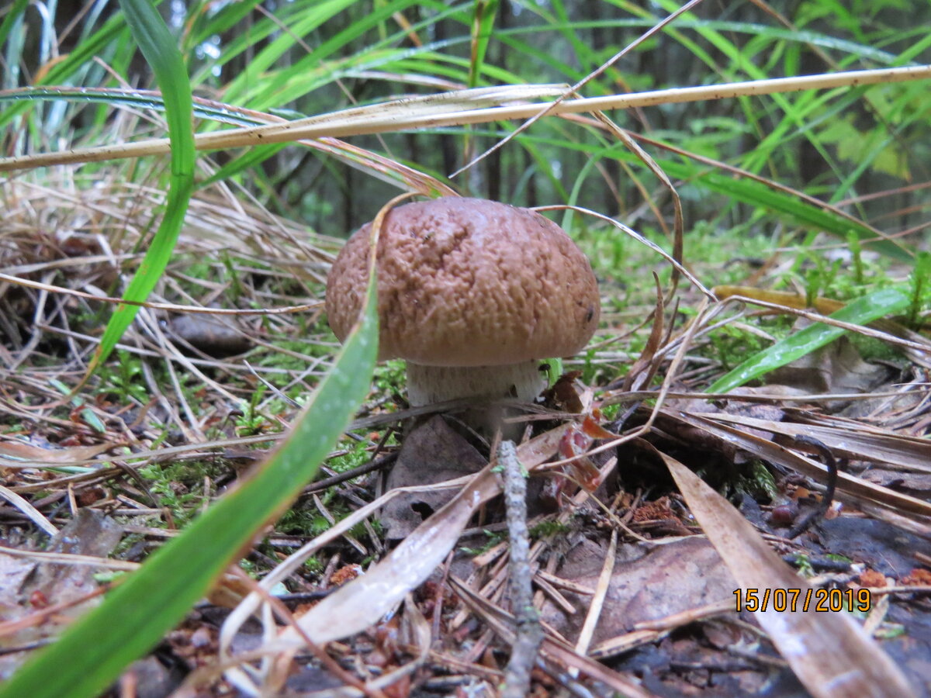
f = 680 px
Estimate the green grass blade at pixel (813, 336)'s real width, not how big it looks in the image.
0.7 cm
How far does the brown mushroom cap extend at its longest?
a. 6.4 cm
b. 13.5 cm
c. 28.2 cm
a. 6.4 cm
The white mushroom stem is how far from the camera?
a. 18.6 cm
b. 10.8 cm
a. 18.6 cm
